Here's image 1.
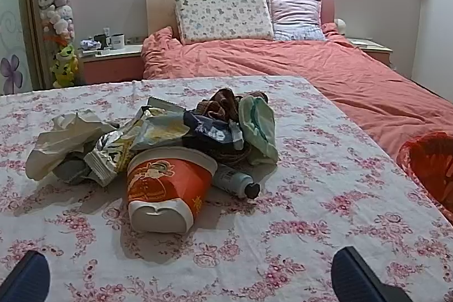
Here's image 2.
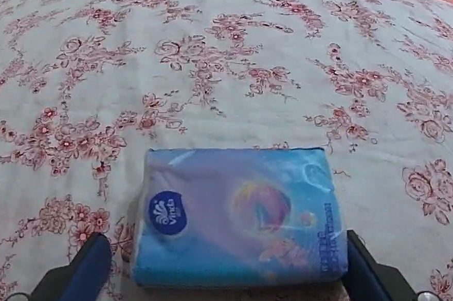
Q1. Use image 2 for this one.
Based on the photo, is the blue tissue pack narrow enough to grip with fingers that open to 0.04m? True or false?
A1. False.

